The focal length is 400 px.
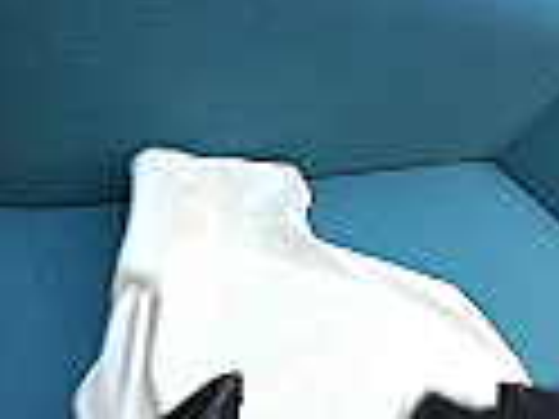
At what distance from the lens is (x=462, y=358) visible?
1.727 ft

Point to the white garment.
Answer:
(259, 299)

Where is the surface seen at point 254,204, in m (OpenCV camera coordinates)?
(-0.029, -0.005, 0.490)

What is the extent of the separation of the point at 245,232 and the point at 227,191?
2.06 inches

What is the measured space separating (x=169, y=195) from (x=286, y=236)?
145mm

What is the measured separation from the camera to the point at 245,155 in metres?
0.500

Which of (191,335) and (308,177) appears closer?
(191,335)

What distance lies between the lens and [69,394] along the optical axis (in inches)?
14.08

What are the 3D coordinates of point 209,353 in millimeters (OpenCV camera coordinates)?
(-69, 142, 397)

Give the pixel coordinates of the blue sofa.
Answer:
(507, 74)

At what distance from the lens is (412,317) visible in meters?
0.521

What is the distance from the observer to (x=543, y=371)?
23.48 inches

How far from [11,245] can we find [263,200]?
10.57 inches

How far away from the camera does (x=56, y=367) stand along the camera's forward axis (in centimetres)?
36.4

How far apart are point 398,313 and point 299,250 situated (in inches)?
6.16

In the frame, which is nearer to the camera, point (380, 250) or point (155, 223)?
point (155, 223)

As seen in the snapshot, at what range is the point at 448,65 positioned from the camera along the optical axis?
540mm

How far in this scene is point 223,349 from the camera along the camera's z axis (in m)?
0.404
